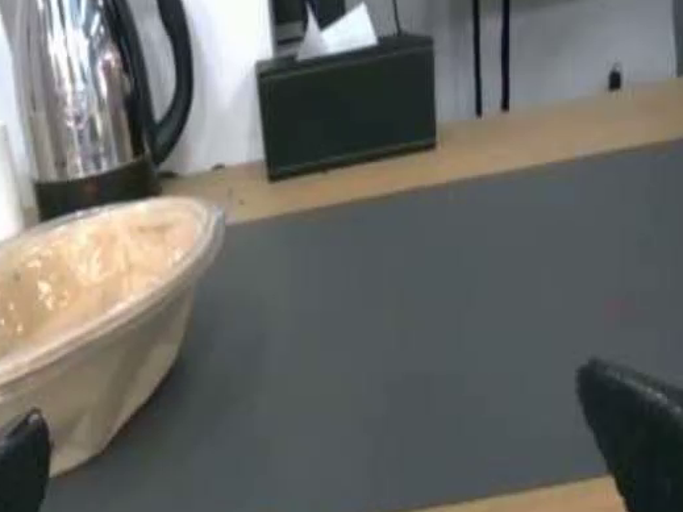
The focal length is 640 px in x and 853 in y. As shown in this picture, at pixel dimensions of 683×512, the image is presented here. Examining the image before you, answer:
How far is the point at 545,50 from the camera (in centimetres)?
304.7

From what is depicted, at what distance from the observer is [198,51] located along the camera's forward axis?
32.73 inches

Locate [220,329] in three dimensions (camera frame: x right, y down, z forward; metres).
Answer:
(-0.081, 0.037, 0.418)

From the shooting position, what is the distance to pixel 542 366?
33.6 centimetres

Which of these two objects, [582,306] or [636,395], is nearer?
[636,395]

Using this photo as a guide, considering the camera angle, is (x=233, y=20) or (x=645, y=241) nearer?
(x=645, y=241)

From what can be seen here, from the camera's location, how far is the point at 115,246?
412 millimetres

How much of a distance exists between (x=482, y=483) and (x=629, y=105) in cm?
66.8

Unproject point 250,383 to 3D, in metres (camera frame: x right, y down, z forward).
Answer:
(-0.051, 0.054, 0.355)

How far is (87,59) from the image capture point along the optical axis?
0.68 metres

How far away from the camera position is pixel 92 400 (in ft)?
0.93

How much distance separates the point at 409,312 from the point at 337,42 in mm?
442

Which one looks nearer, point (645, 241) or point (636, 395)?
point (636, 395)

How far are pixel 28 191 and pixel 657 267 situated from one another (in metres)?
0.69

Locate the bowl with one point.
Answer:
[61, 321]

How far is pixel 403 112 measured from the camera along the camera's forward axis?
76.2 centimetres

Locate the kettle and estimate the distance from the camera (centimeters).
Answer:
[91,79], 68.3 centimeters

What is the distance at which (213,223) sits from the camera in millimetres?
351

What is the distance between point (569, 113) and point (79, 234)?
63.3 cm
